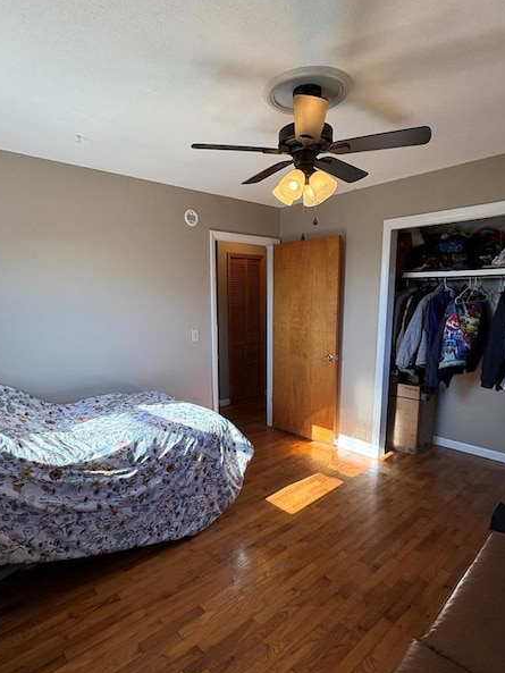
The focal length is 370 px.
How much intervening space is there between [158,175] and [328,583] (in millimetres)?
2783

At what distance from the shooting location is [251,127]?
2.01 m

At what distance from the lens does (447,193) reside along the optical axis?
271 cm

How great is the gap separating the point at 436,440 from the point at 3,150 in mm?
3937

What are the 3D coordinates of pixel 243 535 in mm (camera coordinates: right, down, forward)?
(-57, 1182, 2075)

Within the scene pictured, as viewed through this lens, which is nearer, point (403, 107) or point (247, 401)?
point (403, 107)

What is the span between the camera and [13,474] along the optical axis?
1.42 meters

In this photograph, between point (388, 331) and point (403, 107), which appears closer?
point (403, 107)

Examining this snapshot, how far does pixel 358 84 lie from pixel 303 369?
2325 mm

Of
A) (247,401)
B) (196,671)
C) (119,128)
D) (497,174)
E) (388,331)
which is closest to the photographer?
(196,671)

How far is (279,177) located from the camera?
9.21ft

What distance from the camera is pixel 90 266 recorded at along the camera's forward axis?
8.37 feet

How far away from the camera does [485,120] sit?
1991 millimetres

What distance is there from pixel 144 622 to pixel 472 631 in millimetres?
1342

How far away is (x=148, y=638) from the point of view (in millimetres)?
1417

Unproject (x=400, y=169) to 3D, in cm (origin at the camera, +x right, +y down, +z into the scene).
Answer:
(103, -115, 272)

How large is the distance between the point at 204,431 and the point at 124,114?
5.52 ft

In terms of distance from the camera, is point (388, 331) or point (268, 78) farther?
point (388, 331)

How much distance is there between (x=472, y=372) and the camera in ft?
10.0

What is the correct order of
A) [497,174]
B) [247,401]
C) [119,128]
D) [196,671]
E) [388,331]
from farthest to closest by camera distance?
1. [247,401]
2. [388,331]
3. [497,174]
4. [119,128]
5. [196,671]

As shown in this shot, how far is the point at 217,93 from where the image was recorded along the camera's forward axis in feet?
5.49

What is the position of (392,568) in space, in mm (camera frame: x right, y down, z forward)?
(711, 1196, 1821)

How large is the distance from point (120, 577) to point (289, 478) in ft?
4.57
